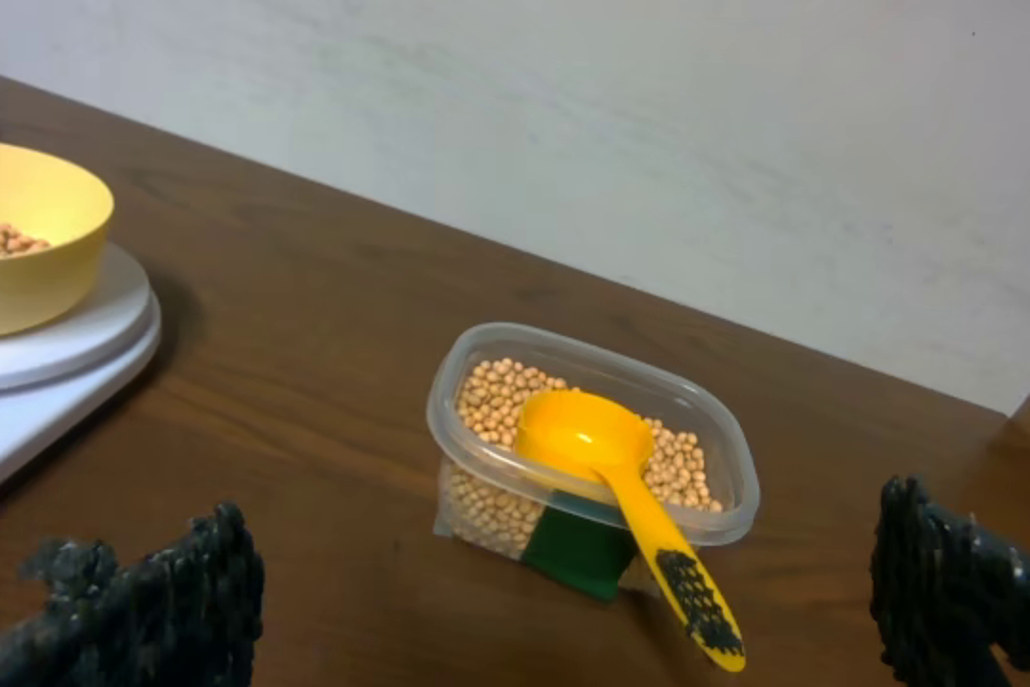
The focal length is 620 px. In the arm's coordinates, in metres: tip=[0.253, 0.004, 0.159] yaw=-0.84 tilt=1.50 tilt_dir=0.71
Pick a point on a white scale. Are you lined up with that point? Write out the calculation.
White scale: pixel (33, 378)
Spot straight below the gripper: below the image
Gap right in the image ≈ -0.193 m
Gap up in the image ≈ 0.154 m
Image right, in the arm's axes = (cos(yaw), sin(yaw)) = (cos(-0.84), sin(-0.84)) = (0.667, -0.745)
Image up, in the arm's axes = (-sin(yaw), cos(yaw)) = (0.745, 0.667)
Move = gap right · image right + gap up · image up = -0.193 · (0.667, -0.745) + 0.154 · (0.745, 0.667) = (-0.014, 0.247) m
Goal = tip + move = (0.253, 0.004) + (-0.014, 0.247) = (0.239, 0.251) m
Length of the move = √((-0.014)² + 0.247²) = 0.247 m
Lined up (within 0.02 m)? 0.247 ≥ 0.02, so no
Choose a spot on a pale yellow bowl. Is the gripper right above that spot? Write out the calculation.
Pale yellow bowl: pixel (16, 187)
Spot straight below the gripper: below the image
Gap right in the image ≈ -0.257 m
Gap up in the image ≈ 0.239 m
Image right, in the arm's axes = (cos(yaw), sin(yaw)) = (cos(-0.84), sin(-0.84)) = (0.667, -0.745)
Image up, in the arm's axes = (-sin(yaw), cos(yaw)) = (0.745, 0.667)
Move = gap right · image right + gap up · image up = -0.257 · (0.667, -0.745) + 0.239 · (0.745, 0.667) = (0.007, 0.351) m
Goal = tip + move = (0.253, 0.004) + (0.007, 0.351) = (0.260, 0.355) m
Length of the move = √(0.007² + 0.351²) = 0.351 m
Lined up (within 0.02 m)? 0.351 ≥ 0.02, so no
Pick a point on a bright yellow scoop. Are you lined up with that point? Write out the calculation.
Bright yellow scoop: pixel (584, 436)
Spot straight below the gripper: below the image
Gap right in the image ≈ 0.048 m
Gap up in the image ≈ 0.180 m
Image right, in the arm's axes = (cos(yaw), sin(yaw)) = (cos(-0.84), sin(-0.84)) = (0.667, -0.745)
Image up, in the arm's axes = (-sin(yaw), cos(yaw)) = (0.745, 0.667)
Move = gap right · image right + gap up · image up = 0.048 · (0.667, -0.745) + 0.180 · (0.745, 0.667) = (0.166, 0.084) m
Goal = tip + move = (0.253, 0.004) + (0.166, 0.084) = (0.419, 0.088) m
Length of the move = √(0.166² + 0.084²) = 0.186 m
Lined up (within 0.02 m)? 0.186 ≥ 0.02, so no
